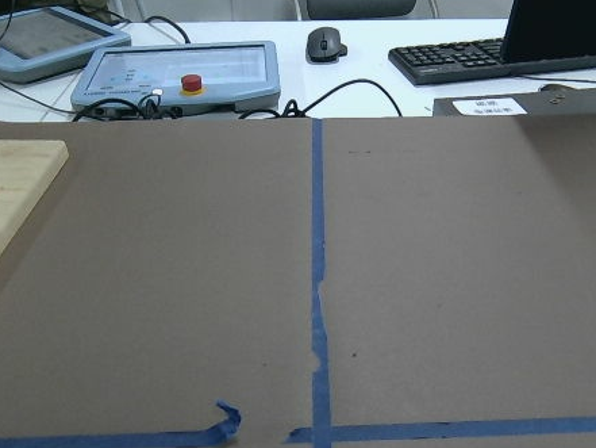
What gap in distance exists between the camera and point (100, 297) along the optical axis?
0.434m

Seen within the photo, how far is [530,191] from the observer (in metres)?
0.532

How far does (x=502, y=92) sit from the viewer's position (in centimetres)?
96.8

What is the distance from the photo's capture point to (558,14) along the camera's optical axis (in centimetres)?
66.9

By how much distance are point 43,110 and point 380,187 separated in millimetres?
614

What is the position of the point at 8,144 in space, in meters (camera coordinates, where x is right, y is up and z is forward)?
(-0.261, 0.072, 0.589)

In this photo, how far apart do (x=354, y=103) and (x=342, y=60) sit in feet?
0.611

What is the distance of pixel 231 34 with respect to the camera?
3.994ft

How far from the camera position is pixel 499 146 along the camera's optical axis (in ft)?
1.975

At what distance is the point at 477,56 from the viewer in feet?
3.450

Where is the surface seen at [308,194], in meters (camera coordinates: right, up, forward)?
(0.009, 0.025, 0.538)

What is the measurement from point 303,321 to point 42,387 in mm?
159

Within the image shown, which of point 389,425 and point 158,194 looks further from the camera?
point 158,194

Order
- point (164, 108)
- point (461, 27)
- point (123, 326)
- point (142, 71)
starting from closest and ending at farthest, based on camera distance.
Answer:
point (123, 326)
point (164, 108)
point (142, 71)
point (461, 27)

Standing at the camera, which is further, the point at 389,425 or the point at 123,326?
the point at 123,326

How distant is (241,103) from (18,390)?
0.610 meters

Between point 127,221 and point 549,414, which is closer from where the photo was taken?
point 549,414

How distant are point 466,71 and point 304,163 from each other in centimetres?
53.2

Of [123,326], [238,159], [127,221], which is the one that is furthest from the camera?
[238,159]

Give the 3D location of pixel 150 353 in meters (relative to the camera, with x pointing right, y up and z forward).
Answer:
(-0.090, -0.080, 0.387)

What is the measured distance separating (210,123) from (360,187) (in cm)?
19.6

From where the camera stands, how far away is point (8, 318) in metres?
0.418

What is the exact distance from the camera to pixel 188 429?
33.8cm
